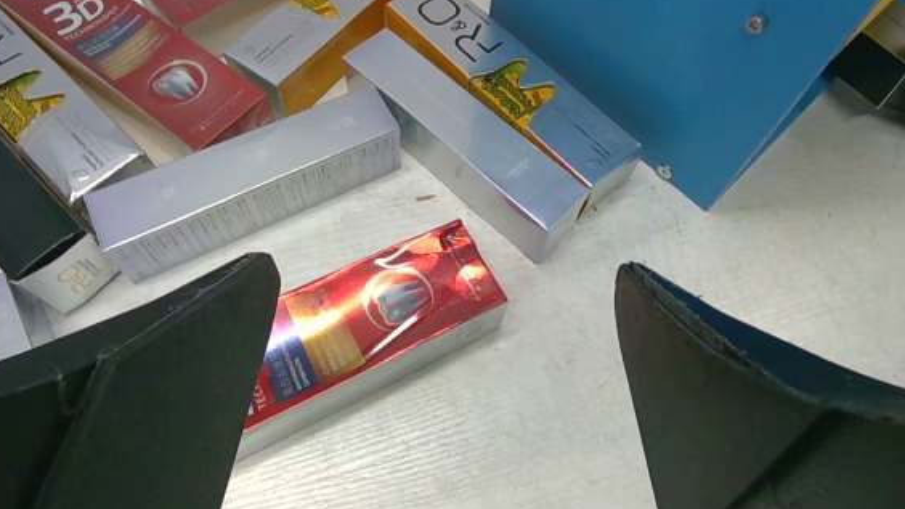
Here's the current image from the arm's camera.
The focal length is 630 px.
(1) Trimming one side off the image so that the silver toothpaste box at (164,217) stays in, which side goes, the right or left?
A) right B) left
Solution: A
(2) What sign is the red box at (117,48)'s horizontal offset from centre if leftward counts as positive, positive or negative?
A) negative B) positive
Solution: B
